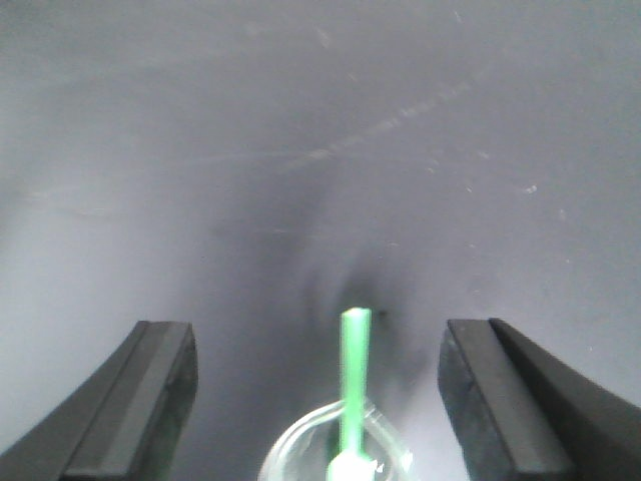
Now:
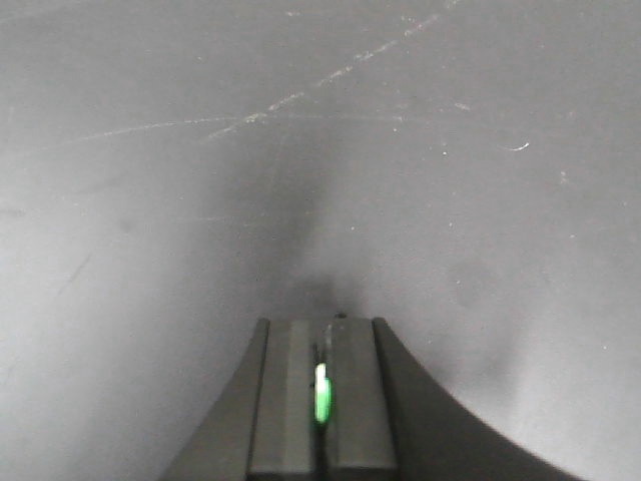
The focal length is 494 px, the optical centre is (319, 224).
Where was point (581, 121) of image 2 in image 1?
[578, 171]
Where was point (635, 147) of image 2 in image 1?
[621, 194]
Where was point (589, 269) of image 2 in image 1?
[580, 287]
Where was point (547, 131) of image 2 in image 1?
[550, 178]
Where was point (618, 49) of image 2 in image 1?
[609, 116]
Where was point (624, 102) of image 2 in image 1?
[613, 158]
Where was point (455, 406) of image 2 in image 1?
on the gripper
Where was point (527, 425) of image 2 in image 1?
hidden
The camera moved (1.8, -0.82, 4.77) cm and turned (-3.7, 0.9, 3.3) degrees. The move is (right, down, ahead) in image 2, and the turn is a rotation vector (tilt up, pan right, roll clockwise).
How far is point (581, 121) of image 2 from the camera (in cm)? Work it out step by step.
Match in image 1: (578, 171)
Lens distortion: small
With the camera's turn undone = (578, 171) rotated by (3.7, -0.9, -3.3) degrees = (566, 124)
Parallax in x = 566 - 581 = -15 px
Pixels from centre = 566 - 319 = 247 px
Depth = (focal length * move right - pixels from centre * move ahead) / parallax = (494 * 1.8 - 247 * 4.77) / (-15) = (889.2 - 1178.19) / (-15) = -288.99 / (-15) = 19.3 cm
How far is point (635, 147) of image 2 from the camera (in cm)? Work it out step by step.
Match in image 1: (621, 194)
Lens distortion: small
With the camera's turn undone = (621, 194) rotated by (3.7, -0.9, -3.3) degrees = (609, 145)
Parallax in x = 609 - 635 = -26 px
Pixels from centre = 609 - 319 = 290 px
Depth = (focal length * move right - pixels from centre * move ahead) / parallax = (494 * 1.8 - 290 * 4.77) / (-26) = (889.2 - 1383.3) / (-26) = -494.1 / (-26) = 19.0 cm
